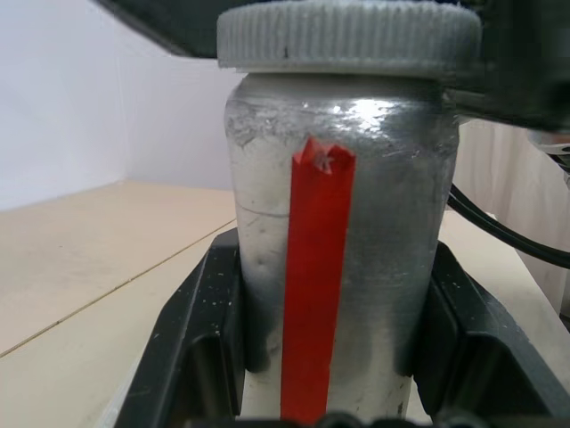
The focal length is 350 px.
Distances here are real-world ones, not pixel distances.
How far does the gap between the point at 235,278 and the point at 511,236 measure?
0.169 metres

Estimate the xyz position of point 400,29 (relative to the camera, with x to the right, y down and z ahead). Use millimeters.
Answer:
(17, -28, 52)

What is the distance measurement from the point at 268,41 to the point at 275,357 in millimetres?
58

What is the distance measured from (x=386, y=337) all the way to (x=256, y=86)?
0.051 metres

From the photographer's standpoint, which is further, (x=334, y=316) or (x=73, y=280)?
(x=73, y=280)

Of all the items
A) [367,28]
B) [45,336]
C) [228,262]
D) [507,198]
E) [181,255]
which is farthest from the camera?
[507,198]

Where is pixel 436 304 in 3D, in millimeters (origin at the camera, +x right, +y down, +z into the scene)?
(29, 17, 66)

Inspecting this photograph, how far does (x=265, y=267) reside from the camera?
0.064 m

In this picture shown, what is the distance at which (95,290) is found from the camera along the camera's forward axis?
333 mm

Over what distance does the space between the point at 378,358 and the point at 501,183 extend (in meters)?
0.975

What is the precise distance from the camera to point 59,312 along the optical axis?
0.297m

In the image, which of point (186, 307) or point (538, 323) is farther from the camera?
point (538, 323)

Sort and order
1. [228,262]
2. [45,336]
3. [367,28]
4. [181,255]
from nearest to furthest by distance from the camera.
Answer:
[367,28] → [228,262] → [45,336] → [181,255]

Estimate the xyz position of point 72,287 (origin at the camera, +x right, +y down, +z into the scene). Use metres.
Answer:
(-0.206, 0.070, 0.337)

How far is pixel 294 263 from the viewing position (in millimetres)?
60

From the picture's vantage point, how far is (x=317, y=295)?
6.1 centimetres

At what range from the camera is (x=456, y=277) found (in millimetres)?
69

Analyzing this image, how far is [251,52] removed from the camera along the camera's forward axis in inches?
2.26

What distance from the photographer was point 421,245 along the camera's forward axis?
0.061 metres

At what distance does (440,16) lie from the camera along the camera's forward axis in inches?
2.06

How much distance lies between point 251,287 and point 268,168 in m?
0.024
